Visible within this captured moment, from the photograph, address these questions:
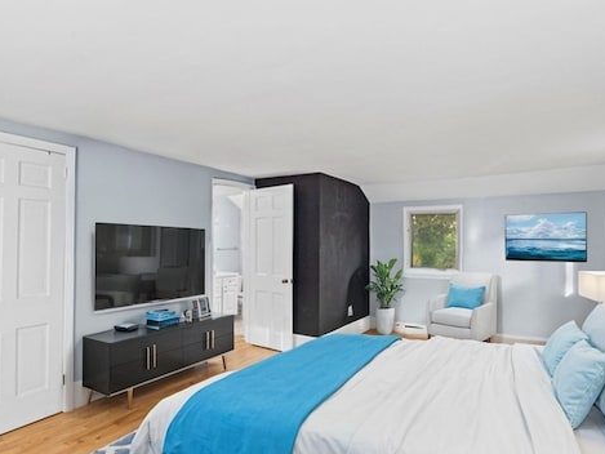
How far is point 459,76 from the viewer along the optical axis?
230 centimetres

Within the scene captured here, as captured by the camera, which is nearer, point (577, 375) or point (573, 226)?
point (577, 375)

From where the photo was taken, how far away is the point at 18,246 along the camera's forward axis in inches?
119

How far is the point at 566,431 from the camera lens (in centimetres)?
175

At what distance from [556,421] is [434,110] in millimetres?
1944

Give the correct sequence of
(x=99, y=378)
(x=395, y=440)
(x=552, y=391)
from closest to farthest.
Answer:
(x=395, y=440)
(x=552, y=391)
(x=99, y=378)

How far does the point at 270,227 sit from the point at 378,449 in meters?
3.73

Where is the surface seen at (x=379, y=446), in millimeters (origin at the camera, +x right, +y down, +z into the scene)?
(317, 911, 1710)

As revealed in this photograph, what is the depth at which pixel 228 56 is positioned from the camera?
6.54ft

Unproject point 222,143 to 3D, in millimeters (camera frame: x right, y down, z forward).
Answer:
(-724, -745, 3687)

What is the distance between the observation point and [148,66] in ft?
6.87

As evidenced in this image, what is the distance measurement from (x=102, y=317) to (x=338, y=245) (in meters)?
3.08

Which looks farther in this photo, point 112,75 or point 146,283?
point 146,283

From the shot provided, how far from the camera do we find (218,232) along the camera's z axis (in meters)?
7.62

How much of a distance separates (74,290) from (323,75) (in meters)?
2.67

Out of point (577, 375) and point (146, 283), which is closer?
point (577, 375)

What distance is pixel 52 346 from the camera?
10.5 ft

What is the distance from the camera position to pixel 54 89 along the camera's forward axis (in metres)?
2.39

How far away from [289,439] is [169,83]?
77.2 inches

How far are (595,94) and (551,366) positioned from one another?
166 cm

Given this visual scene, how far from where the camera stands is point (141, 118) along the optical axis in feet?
9.65

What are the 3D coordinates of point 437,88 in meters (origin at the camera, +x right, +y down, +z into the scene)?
(0.78, -0.81, 2.47)

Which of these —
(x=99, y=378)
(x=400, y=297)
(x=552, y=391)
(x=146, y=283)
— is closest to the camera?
(x=552, y=391)
